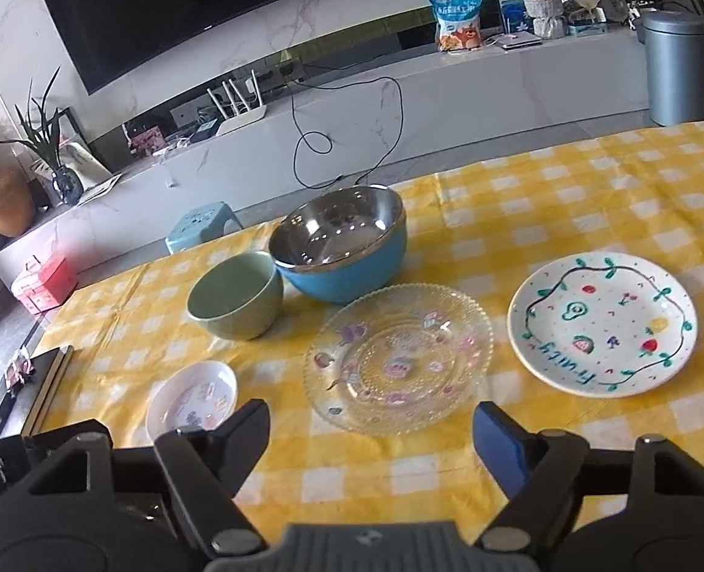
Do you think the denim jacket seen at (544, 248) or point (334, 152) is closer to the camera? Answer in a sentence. I don't see any denim jacket in this image.
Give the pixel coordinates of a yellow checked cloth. (686, 206)
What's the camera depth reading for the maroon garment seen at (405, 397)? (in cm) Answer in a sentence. I can't tell, because I don't see any maroon garment.
